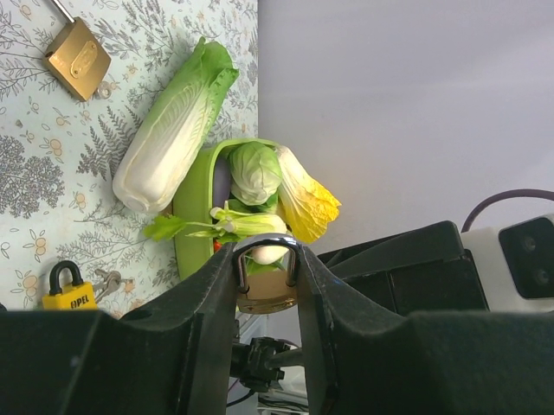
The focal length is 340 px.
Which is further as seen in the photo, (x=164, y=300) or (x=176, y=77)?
(x=176, y=77)

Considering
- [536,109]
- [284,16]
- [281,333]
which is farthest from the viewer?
[281,333]

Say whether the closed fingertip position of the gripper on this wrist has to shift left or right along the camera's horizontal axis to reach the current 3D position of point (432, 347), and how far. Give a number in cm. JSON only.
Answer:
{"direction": "right", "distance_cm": 1.7}

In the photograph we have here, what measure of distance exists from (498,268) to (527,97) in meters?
0.668

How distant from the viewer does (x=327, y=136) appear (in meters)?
0.817

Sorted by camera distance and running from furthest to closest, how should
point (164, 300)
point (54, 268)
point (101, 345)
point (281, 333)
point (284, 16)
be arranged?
1. point (281, 333)
2. point (284, 16)
3. point (54, 268)
4. point (164, 300)
5. point (101, 345)

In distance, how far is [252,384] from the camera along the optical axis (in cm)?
58.2

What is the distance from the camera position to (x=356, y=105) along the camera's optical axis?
0.788 meters

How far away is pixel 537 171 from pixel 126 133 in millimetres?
772

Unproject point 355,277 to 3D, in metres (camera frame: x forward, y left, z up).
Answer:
(0.201, -0.050, -0.040)

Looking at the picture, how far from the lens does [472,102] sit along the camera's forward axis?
28.03 inches

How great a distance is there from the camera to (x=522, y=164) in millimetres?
693

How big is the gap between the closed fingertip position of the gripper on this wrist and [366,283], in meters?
0.088

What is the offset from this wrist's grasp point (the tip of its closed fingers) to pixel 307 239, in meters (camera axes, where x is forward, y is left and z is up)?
(0.569, -0.080, -0.042)

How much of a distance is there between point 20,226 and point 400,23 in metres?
0.796

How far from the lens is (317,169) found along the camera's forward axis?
0.834m

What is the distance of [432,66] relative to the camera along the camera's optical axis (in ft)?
2.393

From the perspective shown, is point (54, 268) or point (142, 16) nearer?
point (54, 268)

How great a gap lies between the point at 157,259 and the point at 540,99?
781 millimetres

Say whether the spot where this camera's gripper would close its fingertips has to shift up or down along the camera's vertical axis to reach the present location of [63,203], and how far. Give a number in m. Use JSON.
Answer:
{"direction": "up", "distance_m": 0.025}

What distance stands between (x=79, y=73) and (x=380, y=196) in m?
0.652

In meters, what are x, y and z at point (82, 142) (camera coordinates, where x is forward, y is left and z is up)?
(0.357, 0.199, 0.073)

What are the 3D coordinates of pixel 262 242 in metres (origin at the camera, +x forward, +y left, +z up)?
(0.137, 0.003, -0.013)

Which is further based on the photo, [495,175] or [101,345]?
[495,175]

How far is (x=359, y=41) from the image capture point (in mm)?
770

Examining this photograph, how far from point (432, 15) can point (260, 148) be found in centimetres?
51.9

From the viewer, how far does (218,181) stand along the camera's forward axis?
1.617ft
